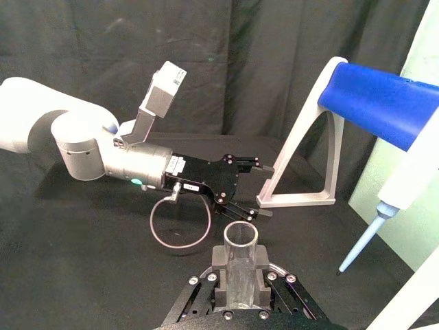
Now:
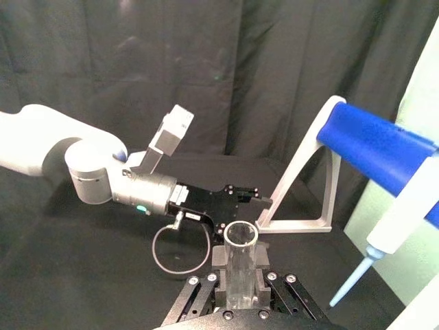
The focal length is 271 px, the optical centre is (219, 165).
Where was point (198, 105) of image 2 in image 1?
[192, 83]
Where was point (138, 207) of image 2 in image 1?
[132, 180]
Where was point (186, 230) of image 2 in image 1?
[185, 207]
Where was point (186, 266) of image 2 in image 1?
[186, 241]
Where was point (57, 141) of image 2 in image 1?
[43, 114]
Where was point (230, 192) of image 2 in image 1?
[230, 162]
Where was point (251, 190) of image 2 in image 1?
[251, 159]
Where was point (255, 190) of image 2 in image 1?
[255, 159]
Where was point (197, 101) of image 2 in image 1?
[191, 78]
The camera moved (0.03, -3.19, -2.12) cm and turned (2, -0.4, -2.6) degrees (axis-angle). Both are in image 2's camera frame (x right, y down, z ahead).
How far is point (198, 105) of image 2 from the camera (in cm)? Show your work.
Match in image 1: (192, 83)
Lens distortion: small
Corrected for the turn = (192, 83) rotated by (-2, 0.4, 2.6) degrees = (198, 92)
Disparity in y = 92 - 105 = -13 px
Pixels from centre = 92 - 165 = -73 px
Depth = (focal length · move down - pixels from centre · move ahead) / disparity = (271 · (-3.19) - (-73) · (-2.12)) / (-13) = (-864.49 - 154.76) / (-13) = -1019.25 / (-13) = 78.4 cm
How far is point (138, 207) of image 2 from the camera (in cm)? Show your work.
Match in image 1: (132, 180)
Lens distortion: small
Corrected for the turn = (132, 180) rotated by (-2, 0.4, 2.6) degrees = (133, 186)
Disparity in y = 186 - 207 = -21 px
Pixels from centre = 186 - 165 = 21 px
Depth = (focal length · move down - pixels from centre · move ahead) / disparity = (271 · (-3.19) - 21 · (-2.12)) / (-21) = (-864.49 - (-44.52)) / (-21) = -819.97 / (-21) = 39.0 cm
